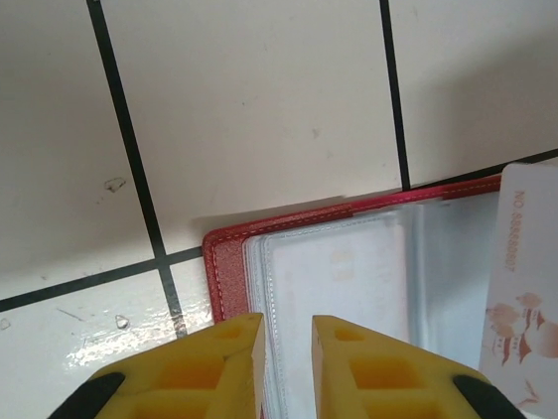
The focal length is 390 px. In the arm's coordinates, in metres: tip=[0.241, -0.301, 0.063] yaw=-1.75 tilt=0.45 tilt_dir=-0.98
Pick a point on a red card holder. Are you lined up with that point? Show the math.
Red card holder: at (221, 242)
Where the gripper would land: (243, 268)
Offset right in the image ≈ -0.007 m
Offset up in the image ≈ 0.009 m
Image right, in the arm's axes = (cos(yaw), sin(yaw)) = (cos(-1.75), sin(-1.75)) = (-0.178, -0.984)
Image up, in the arm's axes = (-sin(yaw), cos(yaw)) = (0.984, -0.178)
Move = offset right · image right + offset up · image up = -0.007 · (-0.178, -0.984) + 0.009 · (0.984, -0.178) = (0.010, 0.005) m
New position = tip + move = (0.241, -0.301) + (0.010, 0.005) = (0.251, -0.296) m
Length of the move = √(0.010² + 0.005²) = 0.011 m
Lined up (within 0.02 m)? 0.011 < 0.02, so yes
